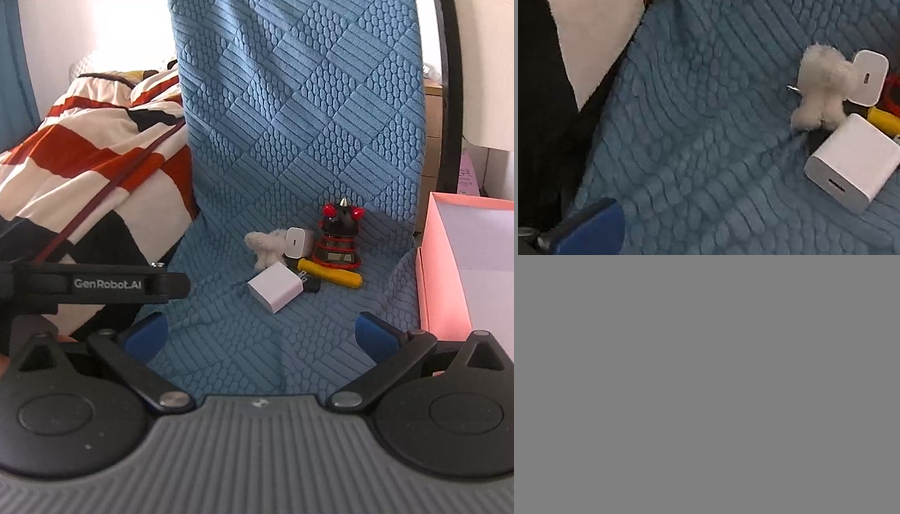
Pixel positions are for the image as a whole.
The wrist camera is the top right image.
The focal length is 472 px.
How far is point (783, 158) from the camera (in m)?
0.326
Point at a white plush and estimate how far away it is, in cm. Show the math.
Location: (821, 84)
Edges: (796, 86), (849, 95)
Size in the image = sqrt((849 - 796)^2 + (95 - 86)^2) = 54 px
Real size: about 4.1 cm
Distance = focal length * real size / size in the image = 472 * 4.1 / 54 = 35.8 cm
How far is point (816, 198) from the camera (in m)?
0.314
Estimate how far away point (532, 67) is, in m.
0.218
